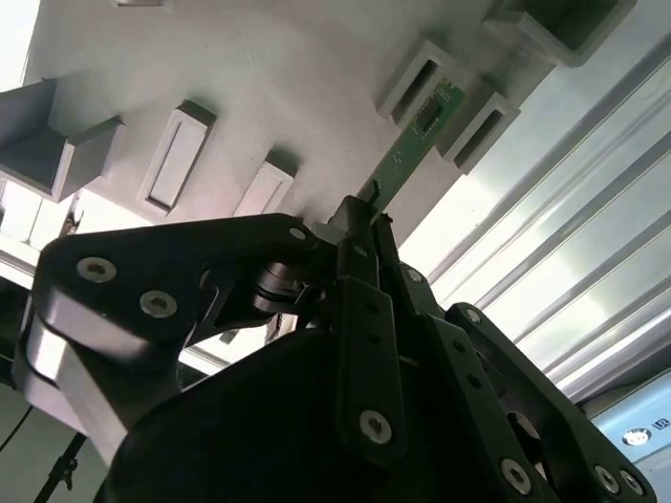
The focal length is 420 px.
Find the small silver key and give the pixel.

can't see any small silver key

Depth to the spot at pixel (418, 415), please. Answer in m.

0.081 meters

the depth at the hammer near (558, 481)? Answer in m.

not found

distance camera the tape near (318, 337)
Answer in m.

not in view

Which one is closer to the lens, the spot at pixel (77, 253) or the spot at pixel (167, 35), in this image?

the spot at pixel (77, 253)

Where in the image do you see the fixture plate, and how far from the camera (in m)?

(316, 63), 0.189 meters

